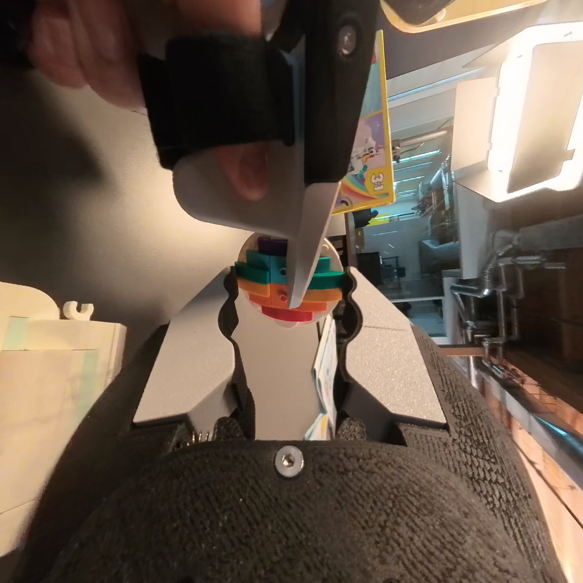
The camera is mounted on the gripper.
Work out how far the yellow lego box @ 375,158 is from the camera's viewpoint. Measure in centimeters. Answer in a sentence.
The camera is 31.5 cm from the yellow lego box @ 375,158.

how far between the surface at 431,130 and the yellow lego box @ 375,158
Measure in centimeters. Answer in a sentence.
I get 552.0 cm.

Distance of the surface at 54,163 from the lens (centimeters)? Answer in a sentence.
I'd say 9.1 cm.

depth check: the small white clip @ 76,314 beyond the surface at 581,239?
nope

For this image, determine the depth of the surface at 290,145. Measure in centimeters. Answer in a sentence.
It's roughly 8.6 cm from the lens.

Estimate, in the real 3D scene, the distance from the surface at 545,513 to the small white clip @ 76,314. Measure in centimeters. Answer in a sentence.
That's roughly 703.0 cm.

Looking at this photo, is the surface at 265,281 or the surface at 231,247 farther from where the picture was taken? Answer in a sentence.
The surface at 231,247 is deeper.

